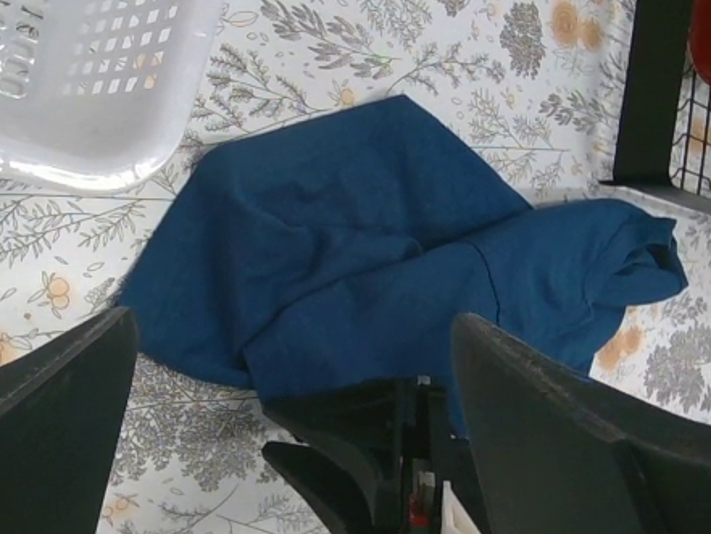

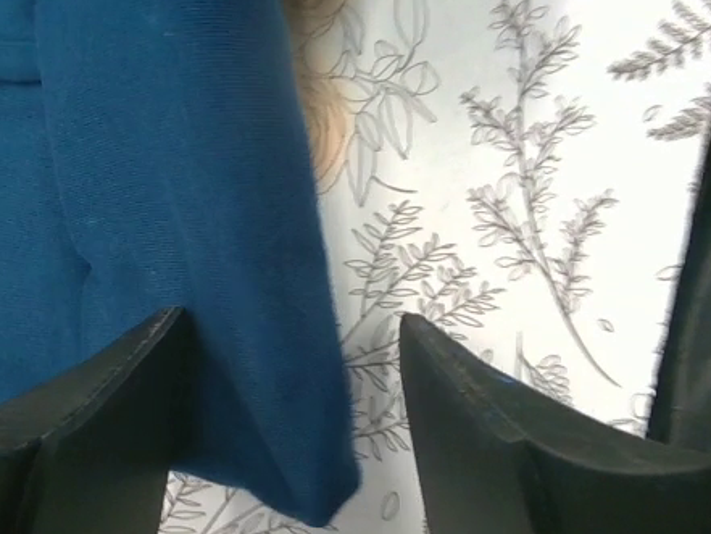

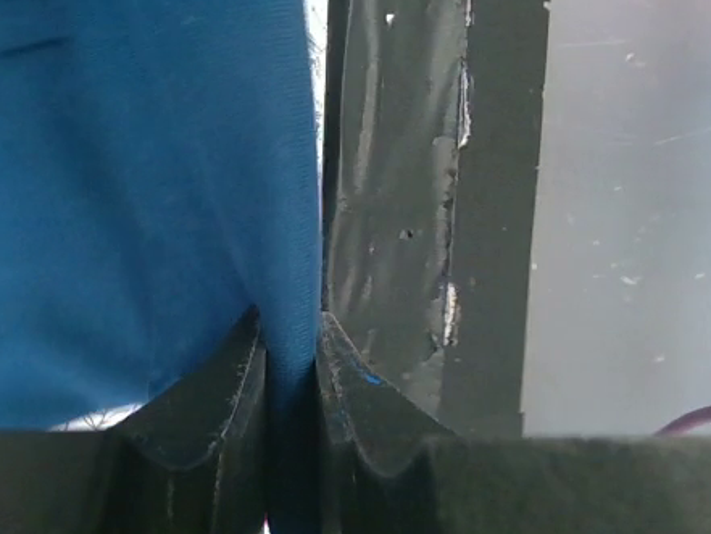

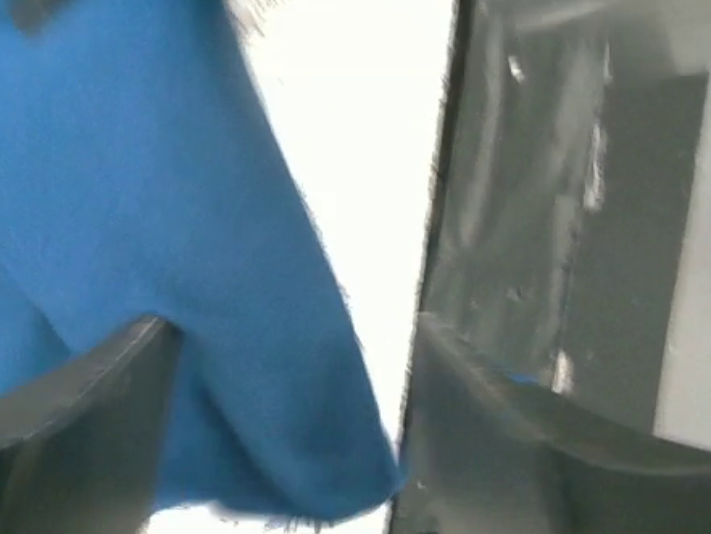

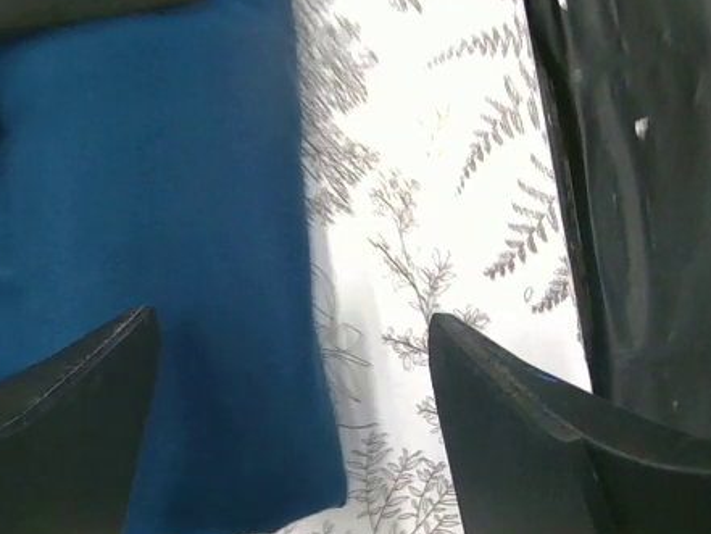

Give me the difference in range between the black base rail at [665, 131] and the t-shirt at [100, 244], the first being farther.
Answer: 5.9 cm
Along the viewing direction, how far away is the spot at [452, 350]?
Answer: 13.0 cm
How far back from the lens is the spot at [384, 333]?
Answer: 21.4 cm
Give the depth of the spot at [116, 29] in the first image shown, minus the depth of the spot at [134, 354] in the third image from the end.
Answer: 9.6 cm
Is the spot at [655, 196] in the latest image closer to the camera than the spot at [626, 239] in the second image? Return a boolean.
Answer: false
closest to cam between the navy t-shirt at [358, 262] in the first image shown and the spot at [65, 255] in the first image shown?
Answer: the spot at [65, 255] in the first image shown
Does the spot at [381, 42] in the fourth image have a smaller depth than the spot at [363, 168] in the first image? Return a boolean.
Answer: true
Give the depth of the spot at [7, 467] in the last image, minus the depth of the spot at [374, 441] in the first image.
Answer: -24.6 cm
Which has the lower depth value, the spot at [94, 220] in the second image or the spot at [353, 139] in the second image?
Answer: the spot at [94, 220] in the second image
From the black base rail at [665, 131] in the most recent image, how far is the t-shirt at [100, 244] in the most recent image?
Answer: 18.6 cm
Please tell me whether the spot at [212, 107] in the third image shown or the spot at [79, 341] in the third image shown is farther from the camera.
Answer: the spot at [79, 341] in the third image shown
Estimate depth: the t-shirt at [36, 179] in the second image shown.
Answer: 15.9 cm
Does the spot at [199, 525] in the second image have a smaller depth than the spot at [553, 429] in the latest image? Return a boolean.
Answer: false
